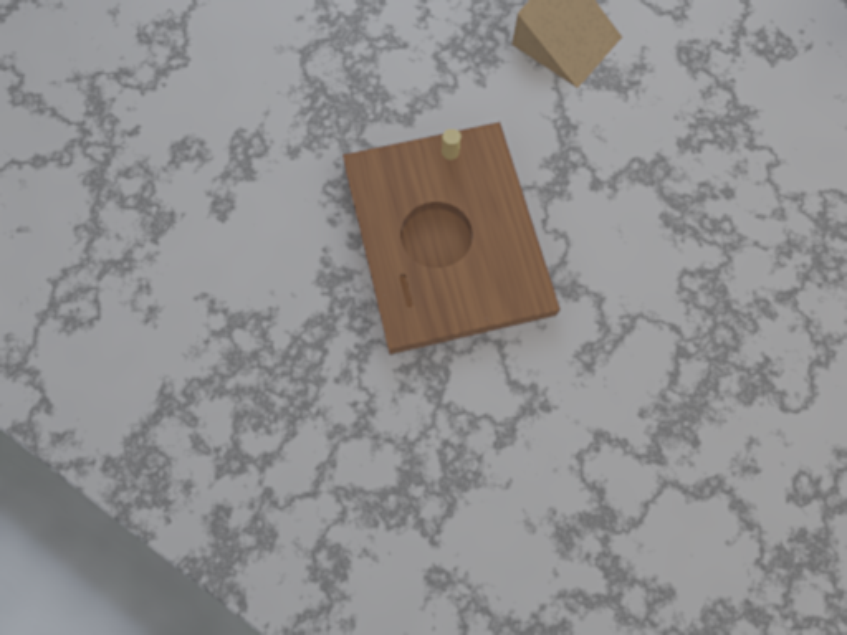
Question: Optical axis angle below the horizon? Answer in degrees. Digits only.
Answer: 72

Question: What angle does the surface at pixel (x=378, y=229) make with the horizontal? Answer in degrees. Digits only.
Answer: 0

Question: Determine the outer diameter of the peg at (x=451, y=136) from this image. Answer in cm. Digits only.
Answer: 1.2

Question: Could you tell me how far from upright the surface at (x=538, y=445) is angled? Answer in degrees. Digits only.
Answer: 90

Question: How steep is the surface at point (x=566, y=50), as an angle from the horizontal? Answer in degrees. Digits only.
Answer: 28

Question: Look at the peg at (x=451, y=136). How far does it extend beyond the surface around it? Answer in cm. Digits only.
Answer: 2.0

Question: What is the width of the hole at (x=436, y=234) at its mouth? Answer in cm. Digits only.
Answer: 4.9

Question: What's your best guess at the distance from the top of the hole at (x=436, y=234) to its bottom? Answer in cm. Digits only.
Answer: 1.2

